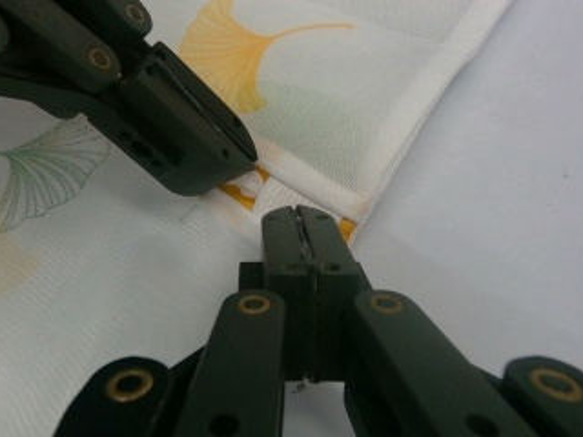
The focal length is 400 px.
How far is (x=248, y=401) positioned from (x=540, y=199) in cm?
11.0

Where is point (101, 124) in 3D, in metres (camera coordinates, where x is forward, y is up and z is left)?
(0.086, 0.021, 0.043)

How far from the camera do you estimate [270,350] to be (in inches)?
2.10

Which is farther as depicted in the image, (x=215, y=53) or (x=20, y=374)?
(x=215, y=53)

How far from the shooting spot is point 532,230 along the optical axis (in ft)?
0.381

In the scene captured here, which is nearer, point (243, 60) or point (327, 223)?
point (327, 223)

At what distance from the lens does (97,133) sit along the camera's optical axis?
0.131 meters

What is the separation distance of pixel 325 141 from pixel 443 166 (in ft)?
0.120

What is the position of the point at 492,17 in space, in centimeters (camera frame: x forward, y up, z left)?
(14.2, 7.0, -6.9)

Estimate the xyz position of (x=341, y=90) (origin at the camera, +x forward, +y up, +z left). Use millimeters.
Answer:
(128, 41, -16)

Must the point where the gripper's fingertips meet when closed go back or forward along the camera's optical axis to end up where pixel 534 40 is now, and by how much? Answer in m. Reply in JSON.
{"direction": "forward", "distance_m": 0.028}

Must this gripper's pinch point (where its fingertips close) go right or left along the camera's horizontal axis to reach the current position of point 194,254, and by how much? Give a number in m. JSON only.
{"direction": "left", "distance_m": 0.029}

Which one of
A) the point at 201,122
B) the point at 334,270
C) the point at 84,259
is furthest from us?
the point at 84,259

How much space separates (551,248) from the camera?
0.374ft

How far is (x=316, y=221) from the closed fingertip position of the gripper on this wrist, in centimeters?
2.3

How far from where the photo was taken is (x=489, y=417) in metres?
0.045

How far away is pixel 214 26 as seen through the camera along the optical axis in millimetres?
143

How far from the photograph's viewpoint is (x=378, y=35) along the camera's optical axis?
0.137m

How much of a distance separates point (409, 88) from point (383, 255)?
0.055m

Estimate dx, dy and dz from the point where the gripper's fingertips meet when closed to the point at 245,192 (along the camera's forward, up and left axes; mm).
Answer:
(4, 16, 14)

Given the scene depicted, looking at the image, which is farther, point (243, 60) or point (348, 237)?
point (243, 60)

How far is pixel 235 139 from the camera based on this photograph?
4.19 inches

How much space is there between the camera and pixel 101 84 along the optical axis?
7.7 centimetres

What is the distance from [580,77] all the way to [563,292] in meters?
0.074

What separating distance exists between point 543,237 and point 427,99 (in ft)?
0.171

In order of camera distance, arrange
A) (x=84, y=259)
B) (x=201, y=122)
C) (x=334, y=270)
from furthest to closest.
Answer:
(x=84, y=259)
(x=201, y=122)
(x=334, y=270)
